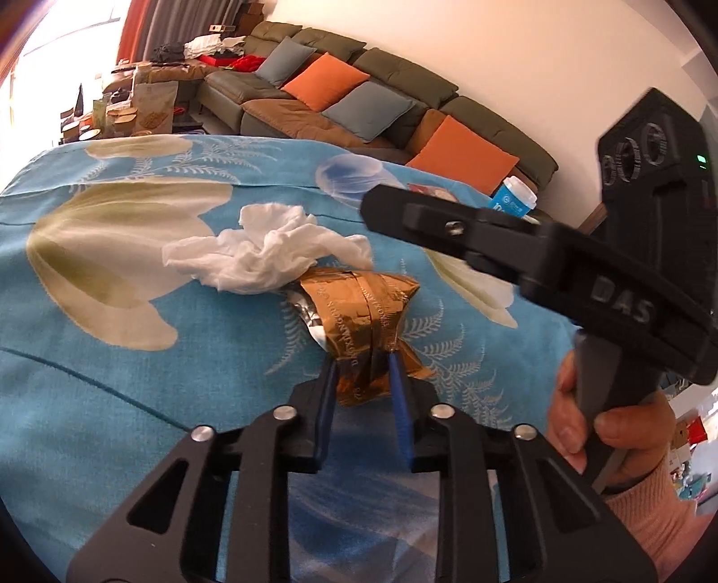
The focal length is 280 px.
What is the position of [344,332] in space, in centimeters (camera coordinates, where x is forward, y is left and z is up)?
(12.0, 0.8, -1.9)

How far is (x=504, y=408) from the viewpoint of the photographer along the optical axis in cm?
16.5

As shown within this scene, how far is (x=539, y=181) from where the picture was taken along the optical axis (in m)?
1.17

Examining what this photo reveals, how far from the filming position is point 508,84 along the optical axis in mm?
1111

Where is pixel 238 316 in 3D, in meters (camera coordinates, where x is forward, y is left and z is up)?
(0.130, 0.063, -0.014)

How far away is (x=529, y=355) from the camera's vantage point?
0.21 meters

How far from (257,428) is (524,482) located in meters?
0.07

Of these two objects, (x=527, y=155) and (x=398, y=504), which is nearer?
(x=398, y=504)

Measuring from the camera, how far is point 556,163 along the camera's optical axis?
1.15 metres

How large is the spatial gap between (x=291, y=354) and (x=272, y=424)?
0.198ft

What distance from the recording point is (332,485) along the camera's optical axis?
3.85 inches

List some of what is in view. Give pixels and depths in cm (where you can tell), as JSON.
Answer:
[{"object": "crumpled gold foil wrapper", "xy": [364, 323], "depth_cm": 12.3}, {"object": "blue flowered cloth", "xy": [112, 359]}, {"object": "crumpled white tissue", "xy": [265, 256], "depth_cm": 13.3}]

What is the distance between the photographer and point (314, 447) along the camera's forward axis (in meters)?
0.07

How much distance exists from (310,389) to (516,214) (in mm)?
377

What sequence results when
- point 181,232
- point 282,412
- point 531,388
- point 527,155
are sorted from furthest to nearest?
1. point 527,155
2. point 531,388
3. point 181,232
4. point 282,412

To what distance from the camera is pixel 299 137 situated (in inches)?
41.49

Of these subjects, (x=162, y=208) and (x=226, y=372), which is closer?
(x=226, y=372)
